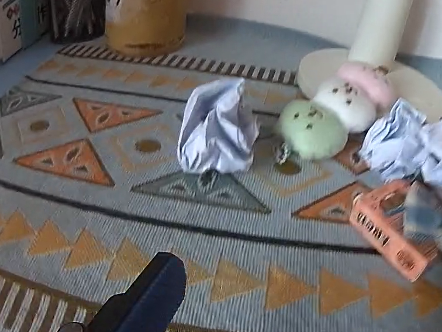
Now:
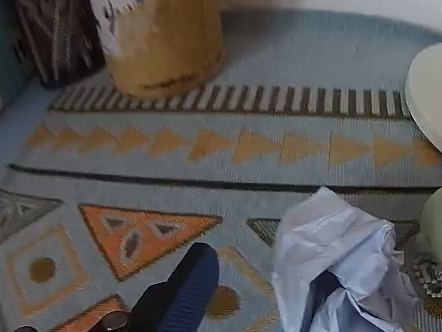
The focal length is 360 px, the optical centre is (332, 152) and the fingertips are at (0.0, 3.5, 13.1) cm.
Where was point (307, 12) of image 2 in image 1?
[245, 21]
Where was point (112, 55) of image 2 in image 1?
[112, 21]
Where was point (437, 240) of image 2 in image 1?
[284, 124]
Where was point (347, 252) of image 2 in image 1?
[218, 90]
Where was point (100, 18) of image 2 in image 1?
out of view
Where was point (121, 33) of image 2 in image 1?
[123, 6]
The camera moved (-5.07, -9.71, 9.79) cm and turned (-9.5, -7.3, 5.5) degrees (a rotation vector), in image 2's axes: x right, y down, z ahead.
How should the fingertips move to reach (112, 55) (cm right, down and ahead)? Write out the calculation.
In image 1: (112, 21)
Lens distortion: too large to triangulate
Depth by eye ≈ 20.2 cm
Right of the camera ≈ -14.7 cm
Down from the camera ≈ -6.5 cm
From the fingertips = (right, down, depth) − fingertips = (-14.7, -6.5, 20.2) − (0.0, 3.5, 13.1) = (-14.7, -10.0, 7.1) cm
Is that point where the fingertips would close? no
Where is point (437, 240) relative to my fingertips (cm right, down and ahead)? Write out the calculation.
In image 1: (284, 124)
Lens distortion: small
Without the rotation = (284, 124) rotated by (9.5, 7.3, -5.5) degrees = (324, 66)
Parallax in y = 66 − 240 = -174 px
Pixels from centre = 66 − 152 = -86 px
Depth = (focal length × move down − pixels from centre × move ahead) ÷ parallax = (360 × (-9.71) − (-86) × 9.79) ÷ (-174) = (-3495.6 − (-841.94)) ÷ (-174) = -2653.66 ÷ (-174) = 15.3 cm
Right of the camera ≈ 4.7 cm
Down from the camera ≈ 3.9 cm
From the fingertips = (right, down, depth) − fingertips = (4.7, 3.9, 15.3) − (0.0, 3.5, 13.1) = (4.7, 0.4, 2.2) cm
Is that point where the fingertips would close? no
